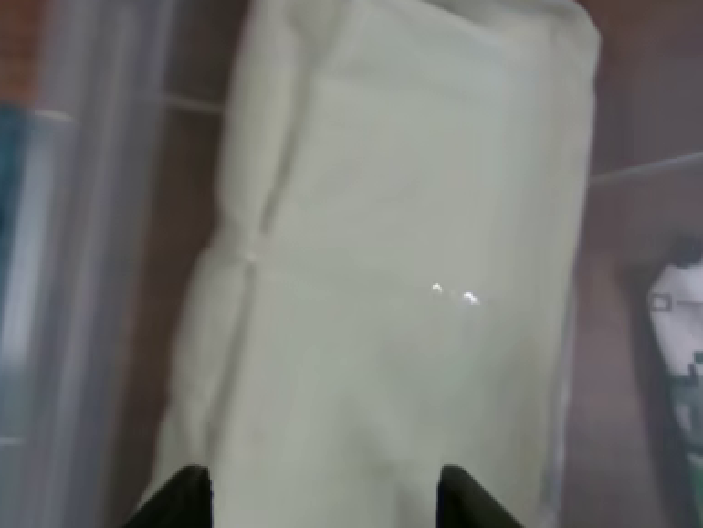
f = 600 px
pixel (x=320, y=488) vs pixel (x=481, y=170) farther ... pixel (x=481, y=170)
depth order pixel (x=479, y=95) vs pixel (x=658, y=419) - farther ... pixel (x=658, y=419)
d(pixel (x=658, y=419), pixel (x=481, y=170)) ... 194 millimetres
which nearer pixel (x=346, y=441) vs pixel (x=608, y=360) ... pixel (x=346, y=441)
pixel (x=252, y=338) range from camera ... 229 millimetres
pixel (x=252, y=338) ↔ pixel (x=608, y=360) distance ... 219 millimetres
